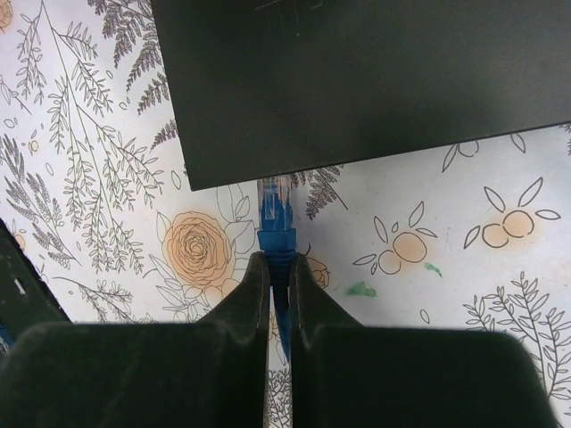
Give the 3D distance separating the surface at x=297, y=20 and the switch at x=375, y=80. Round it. It comes to 3 cm.
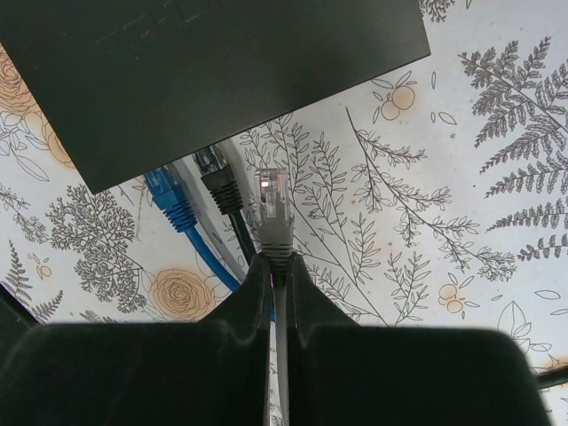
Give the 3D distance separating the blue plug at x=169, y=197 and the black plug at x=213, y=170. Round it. It comes to 3 cm.
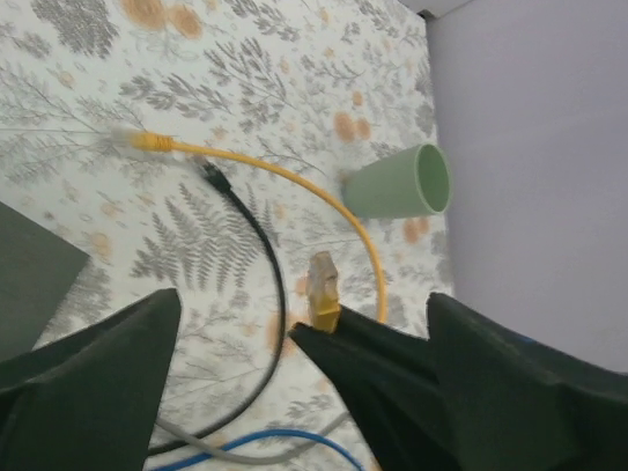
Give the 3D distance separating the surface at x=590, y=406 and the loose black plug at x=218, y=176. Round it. It comes to 36 cm.
